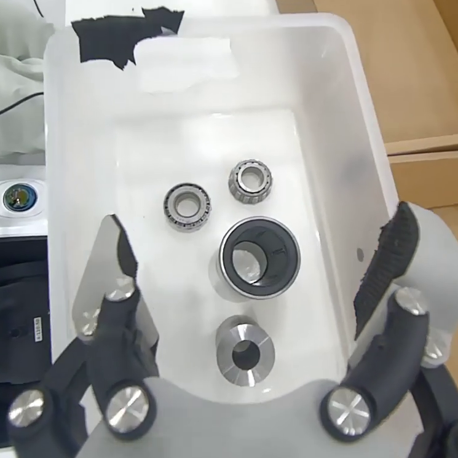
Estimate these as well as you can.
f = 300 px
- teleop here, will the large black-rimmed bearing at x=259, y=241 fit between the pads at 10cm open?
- Yep
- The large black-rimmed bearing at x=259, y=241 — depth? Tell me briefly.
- 20.7cm.
